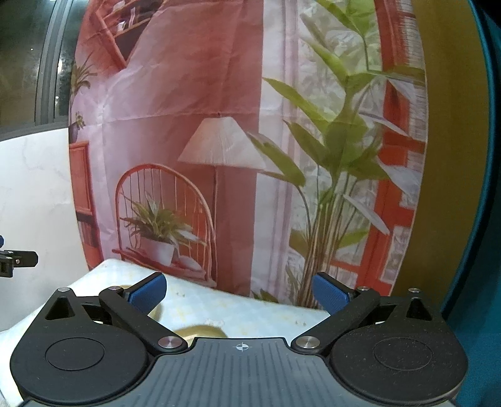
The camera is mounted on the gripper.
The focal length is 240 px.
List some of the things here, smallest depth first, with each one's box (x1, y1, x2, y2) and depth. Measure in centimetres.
printed backdrop cloth: [70, 0, 427, 307], 53.3 cm
printed backdrop cloth: [0, 259, 328, 407], 54.9 cm

